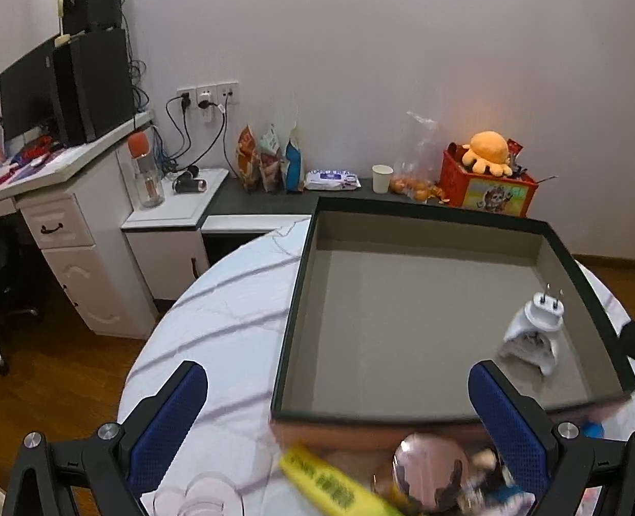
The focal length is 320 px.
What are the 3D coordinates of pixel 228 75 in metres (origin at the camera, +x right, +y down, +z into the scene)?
(-0.331, -0.664, 0.976)

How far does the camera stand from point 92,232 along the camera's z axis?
30.48 inches

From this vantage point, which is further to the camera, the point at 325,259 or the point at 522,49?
the point at 522,49

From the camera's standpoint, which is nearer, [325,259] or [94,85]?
[325,259]

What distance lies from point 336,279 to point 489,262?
18.5 cm

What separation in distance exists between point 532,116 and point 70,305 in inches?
89.45

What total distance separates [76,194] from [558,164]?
5.955 feet

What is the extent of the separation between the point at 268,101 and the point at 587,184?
4.989 ft

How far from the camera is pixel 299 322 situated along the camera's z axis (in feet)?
0.797

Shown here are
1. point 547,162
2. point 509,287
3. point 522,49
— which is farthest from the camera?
point 547,162

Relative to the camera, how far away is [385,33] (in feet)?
2.815

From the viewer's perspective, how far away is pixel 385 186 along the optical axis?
1108 millimetres

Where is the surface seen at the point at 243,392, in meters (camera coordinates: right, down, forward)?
(-0.057, 0.101, 0.220)

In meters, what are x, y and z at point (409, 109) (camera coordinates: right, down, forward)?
(0.328, -0.544, 1.024)

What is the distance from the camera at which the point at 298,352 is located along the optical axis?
24.4cm

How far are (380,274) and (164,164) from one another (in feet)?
3.830

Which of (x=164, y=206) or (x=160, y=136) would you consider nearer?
(x=164, y=206)

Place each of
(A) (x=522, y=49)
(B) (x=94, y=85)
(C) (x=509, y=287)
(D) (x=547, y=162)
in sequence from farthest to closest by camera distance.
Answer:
1. (D) (x=547, y=162)
2. (A) (x=522, y=49)
3. (B) (x=94, y=85)
4. (C) (x=509, y=287)

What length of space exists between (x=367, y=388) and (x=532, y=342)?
144mm

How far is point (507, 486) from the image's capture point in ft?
0.422

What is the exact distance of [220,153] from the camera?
117.1 cm

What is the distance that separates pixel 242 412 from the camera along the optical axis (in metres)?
0.207

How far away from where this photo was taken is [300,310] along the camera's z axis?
248 mm
